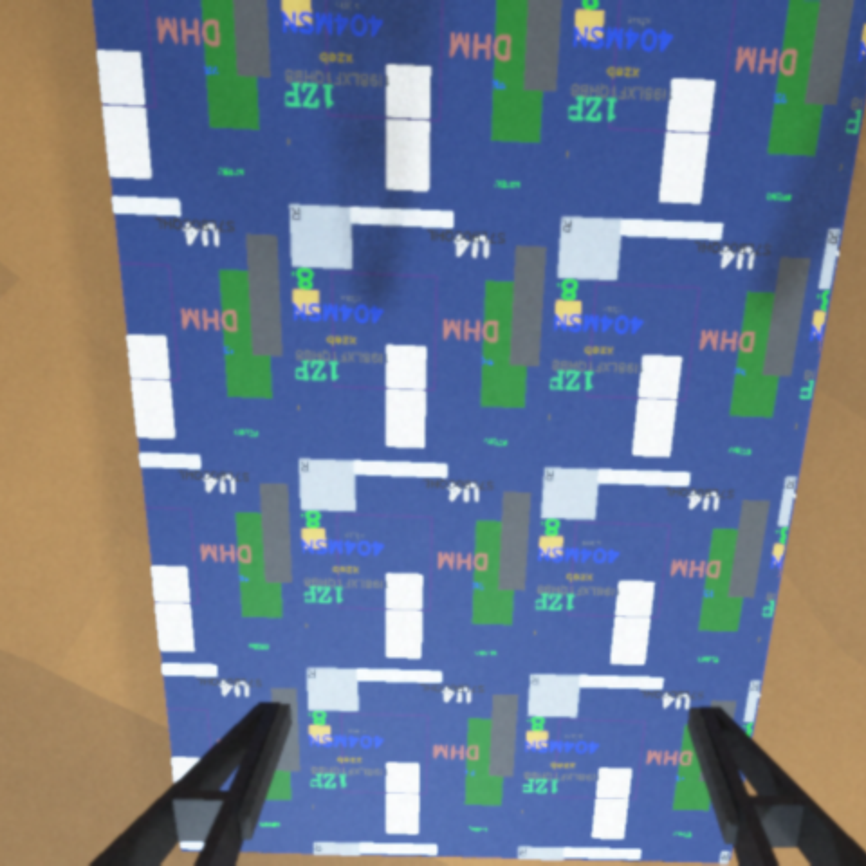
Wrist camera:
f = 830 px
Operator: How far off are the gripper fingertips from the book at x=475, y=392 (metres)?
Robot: 0.07 m
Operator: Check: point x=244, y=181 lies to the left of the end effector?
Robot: yes
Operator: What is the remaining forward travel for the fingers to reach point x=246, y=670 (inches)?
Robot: 2 in
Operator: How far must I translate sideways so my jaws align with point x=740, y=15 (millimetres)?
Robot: 45 mm to the right
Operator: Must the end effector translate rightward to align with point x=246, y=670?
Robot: no
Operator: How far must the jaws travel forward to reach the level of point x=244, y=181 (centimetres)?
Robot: 5 cm
